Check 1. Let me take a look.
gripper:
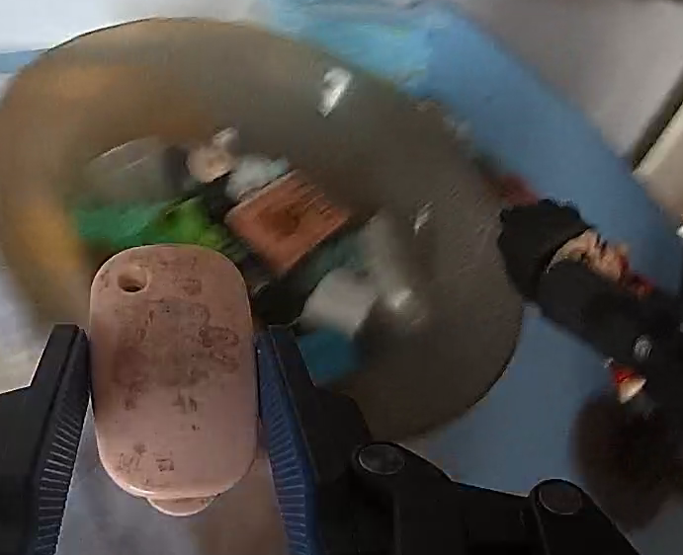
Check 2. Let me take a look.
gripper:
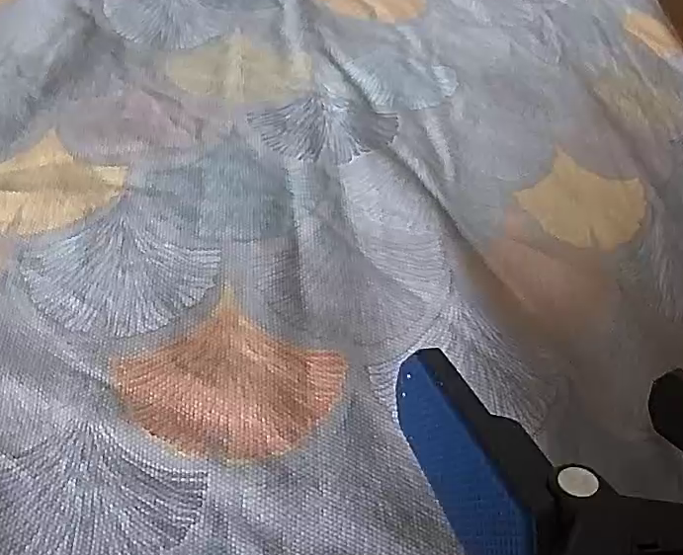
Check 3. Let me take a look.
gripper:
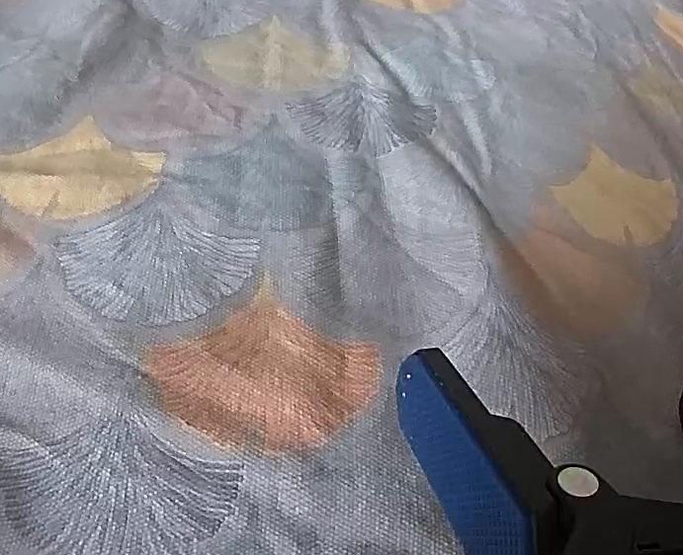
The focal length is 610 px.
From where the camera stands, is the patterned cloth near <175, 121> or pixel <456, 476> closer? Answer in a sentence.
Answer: The nearer one is pixel <456, 476>.
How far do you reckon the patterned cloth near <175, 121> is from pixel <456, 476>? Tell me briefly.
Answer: About 14.9 cm, straight-line.
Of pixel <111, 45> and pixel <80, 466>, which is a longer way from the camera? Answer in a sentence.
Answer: Pixel <111, 45> is farther.
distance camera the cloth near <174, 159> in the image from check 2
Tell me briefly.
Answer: Roughly 18.6 cm.
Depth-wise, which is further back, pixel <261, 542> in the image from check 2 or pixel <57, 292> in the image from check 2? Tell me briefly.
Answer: Probably pixel <57, 292> in the image from check 2.
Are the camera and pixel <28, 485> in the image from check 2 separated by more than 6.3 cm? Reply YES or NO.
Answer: YES
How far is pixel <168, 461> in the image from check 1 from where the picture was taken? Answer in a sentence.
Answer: It's 10.9 cm away.
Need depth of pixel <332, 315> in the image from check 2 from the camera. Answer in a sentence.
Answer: I'd say 16.3 cm.
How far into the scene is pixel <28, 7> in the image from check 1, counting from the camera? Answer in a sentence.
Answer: The camera is 32.9 cm from pixel <28, 7> in the image from check 1.
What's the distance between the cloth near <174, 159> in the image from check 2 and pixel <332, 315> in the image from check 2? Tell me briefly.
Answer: approx 7.4 cm
